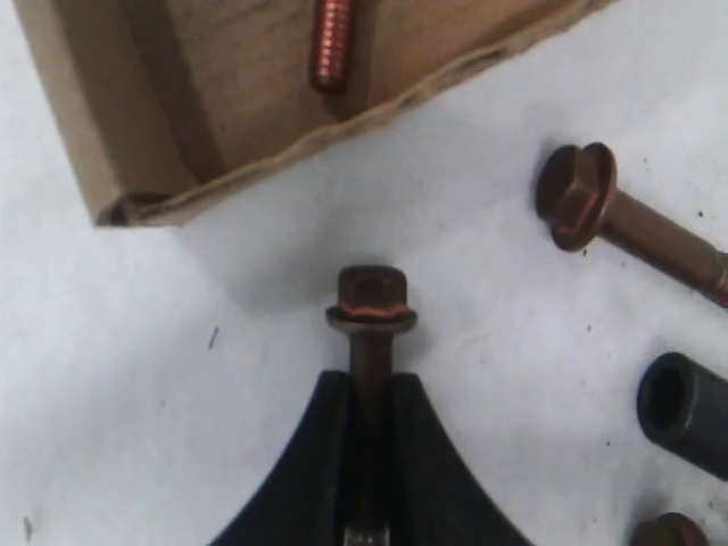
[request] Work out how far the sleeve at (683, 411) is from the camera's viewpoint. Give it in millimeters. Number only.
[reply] 122
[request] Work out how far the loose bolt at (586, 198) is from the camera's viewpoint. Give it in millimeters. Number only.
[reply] 112
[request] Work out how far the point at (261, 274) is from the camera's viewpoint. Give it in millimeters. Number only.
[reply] 118
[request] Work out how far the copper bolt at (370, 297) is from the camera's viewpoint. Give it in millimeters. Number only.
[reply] 103
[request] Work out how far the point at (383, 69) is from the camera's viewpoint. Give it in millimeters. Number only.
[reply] 115
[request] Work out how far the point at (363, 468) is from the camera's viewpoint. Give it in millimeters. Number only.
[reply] 102
